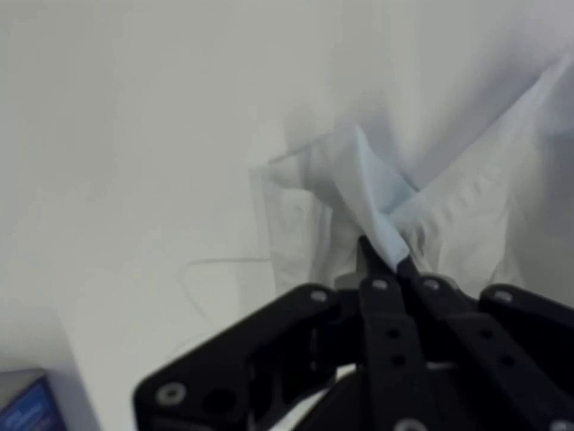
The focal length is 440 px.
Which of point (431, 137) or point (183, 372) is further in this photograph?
point (431, 137)

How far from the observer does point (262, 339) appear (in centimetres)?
10.1

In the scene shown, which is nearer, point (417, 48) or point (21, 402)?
point (417, 48)

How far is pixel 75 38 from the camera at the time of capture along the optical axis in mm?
163

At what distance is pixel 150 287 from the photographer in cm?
18.8

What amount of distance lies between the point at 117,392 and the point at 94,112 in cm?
12.7

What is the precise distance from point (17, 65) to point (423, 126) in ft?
0.500

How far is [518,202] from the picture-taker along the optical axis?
0.161m

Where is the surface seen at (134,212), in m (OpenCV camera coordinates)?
(-0.062, -0.001, 0.180)

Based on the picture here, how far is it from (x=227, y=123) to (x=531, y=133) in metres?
0.110

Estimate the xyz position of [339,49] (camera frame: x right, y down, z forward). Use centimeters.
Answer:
(1.8, -5.7, 15.1)

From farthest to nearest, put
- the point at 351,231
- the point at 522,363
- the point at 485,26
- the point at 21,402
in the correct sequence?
the point at 21,402
the point at 351,231
the point at 485,26
the point at 522,363

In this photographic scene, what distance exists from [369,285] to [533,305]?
0.043 m

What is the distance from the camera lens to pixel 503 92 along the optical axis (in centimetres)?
14.7

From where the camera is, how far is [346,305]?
125 millimetres

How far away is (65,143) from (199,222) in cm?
6.0

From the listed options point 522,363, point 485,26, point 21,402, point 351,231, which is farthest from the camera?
point 21,402

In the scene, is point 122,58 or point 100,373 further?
point 100,373

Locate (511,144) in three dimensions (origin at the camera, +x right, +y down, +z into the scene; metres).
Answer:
(0.080, -0.025, 0.154)

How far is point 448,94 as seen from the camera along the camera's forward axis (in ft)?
0.493

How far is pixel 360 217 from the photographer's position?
0.159 meters

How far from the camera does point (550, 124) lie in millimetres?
152

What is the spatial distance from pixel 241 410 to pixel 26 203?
0.147 m
